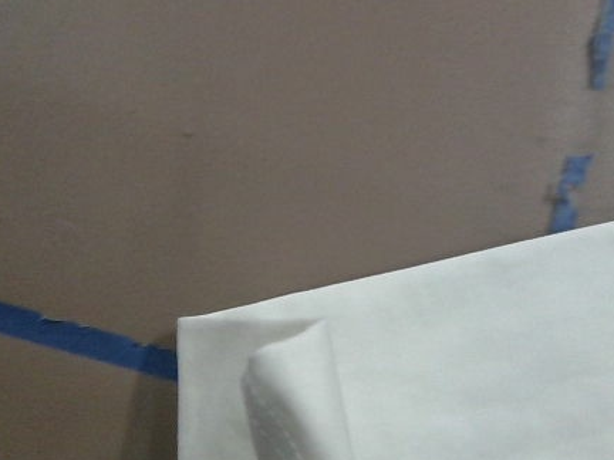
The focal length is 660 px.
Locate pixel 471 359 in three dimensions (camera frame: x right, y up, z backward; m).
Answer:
(0.058, -0.046, -0.231)

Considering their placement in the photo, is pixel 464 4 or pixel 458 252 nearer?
pixel 458 252

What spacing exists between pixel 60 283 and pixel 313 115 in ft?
0.356

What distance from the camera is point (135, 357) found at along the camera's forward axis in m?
0.221

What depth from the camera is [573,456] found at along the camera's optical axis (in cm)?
22.5

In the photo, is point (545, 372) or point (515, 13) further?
point (515, 13)

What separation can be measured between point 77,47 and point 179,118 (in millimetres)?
47

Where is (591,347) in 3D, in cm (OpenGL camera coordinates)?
(10.2, -4.2, -23.5)

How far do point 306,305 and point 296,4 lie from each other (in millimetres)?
118

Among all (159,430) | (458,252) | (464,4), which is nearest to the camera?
(159,430)

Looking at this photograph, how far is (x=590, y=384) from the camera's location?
0.760 feet

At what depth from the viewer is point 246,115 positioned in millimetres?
247

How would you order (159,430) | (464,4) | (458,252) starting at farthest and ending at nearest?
(464,4), (458,252), (159,430)

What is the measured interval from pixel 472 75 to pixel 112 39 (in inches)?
5.41

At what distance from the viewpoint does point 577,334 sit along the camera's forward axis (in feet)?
0.774

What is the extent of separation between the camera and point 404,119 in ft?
0.825

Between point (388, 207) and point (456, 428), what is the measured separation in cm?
8.1

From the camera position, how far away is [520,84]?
0.851ft

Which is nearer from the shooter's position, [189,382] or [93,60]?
[189,382]

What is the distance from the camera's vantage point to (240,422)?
0.219m

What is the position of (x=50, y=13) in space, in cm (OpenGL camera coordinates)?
(-9.6, 8.1, -25.0)

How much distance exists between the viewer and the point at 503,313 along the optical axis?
236 mm

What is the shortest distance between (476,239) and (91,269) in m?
0.138
